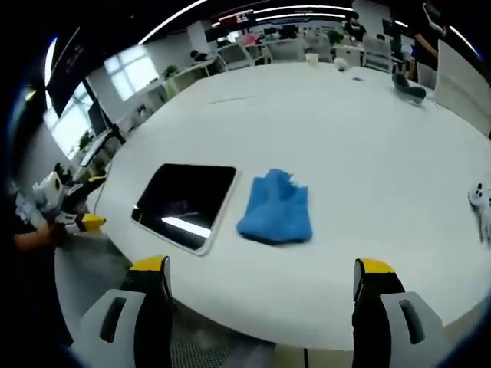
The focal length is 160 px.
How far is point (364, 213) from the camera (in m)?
0.18
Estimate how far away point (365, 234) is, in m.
0.17
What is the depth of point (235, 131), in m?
0.37
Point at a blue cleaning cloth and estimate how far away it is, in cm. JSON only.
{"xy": [277, 218], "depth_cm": 18.5}
